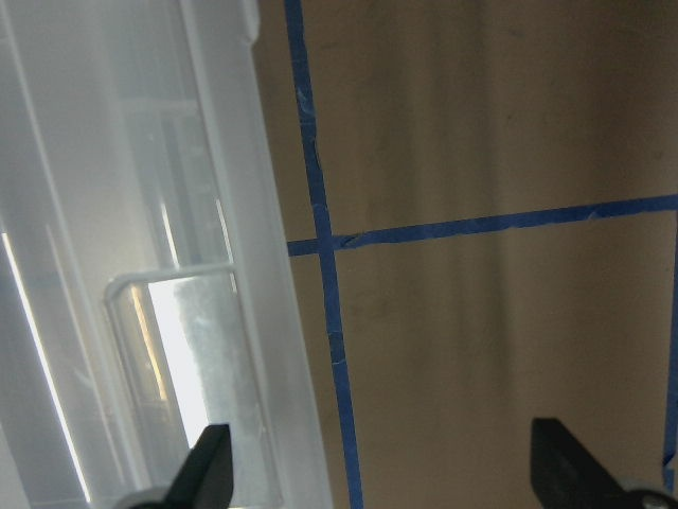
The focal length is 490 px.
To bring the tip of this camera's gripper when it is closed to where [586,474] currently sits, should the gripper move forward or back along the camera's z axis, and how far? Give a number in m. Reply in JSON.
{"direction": "back", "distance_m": 0.047}

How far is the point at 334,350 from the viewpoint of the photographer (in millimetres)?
342

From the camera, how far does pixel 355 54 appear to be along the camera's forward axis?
0.295 metres

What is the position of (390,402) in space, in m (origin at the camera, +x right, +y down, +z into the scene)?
(0.035, 0.106, 0.354)

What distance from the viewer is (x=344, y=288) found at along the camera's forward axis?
33.2cm

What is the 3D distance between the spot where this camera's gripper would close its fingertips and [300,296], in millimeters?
179

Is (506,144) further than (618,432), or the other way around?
(618,432)

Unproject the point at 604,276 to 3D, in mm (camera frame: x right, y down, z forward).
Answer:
(179, 15, 335)

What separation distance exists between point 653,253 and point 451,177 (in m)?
0.149

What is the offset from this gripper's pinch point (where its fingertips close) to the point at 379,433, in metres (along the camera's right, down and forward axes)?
(0.016, 0.073, 0.199)

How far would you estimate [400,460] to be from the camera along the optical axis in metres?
0.366

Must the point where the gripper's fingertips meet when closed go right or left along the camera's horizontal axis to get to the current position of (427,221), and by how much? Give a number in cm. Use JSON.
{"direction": "right", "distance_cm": 4.5}

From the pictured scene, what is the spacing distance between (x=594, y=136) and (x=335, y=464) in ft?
0.947

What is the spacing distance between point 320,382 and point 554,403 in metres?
0.171

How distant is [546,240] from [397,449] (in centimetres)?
18.3

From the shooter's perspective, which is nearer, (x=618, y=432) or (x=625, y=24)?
(x=625, y=24)

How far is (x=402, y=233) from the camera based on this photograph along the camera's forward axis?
0.324 meters

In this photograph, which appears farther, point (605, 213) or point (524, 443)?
point (524, 443)

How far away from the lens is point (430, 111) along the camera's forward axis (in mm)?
305

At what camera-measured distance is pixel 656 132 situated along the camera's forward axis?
31.2 cm

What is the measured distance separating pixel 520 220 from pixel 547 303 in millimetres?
63

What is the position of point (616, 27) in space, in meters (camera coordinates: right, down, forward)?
(0.166, -0.137, 0.296)

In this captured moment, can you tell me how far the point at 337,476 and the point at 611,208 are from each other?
0.270 m

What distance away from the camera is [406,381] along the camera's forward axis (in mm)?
350

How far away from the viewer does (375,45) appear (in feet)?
0.966
